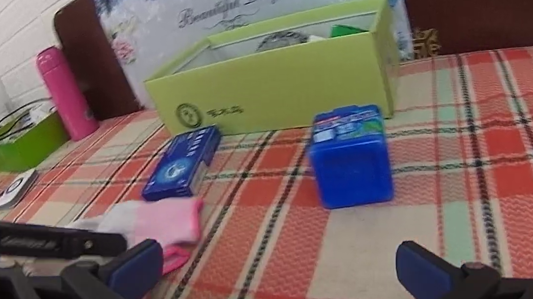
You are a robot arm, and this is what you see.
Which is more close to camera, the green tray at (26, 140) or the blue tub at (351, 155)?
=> The blue tub is nearer.
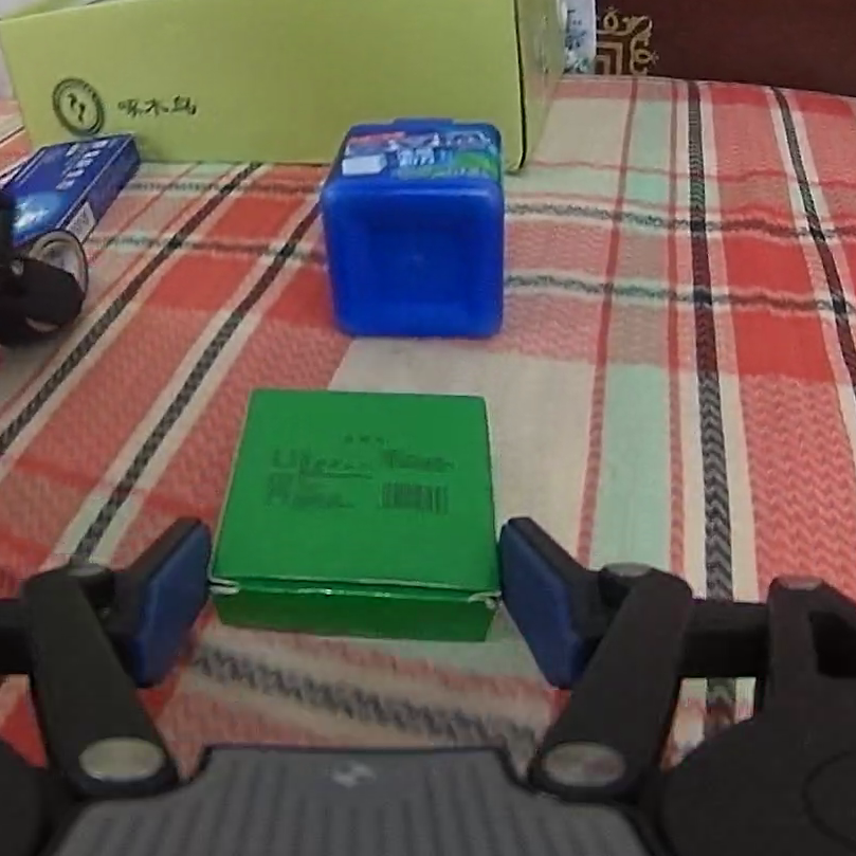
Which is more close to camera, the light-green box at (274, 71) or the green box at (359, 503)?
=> The green box is nearer.
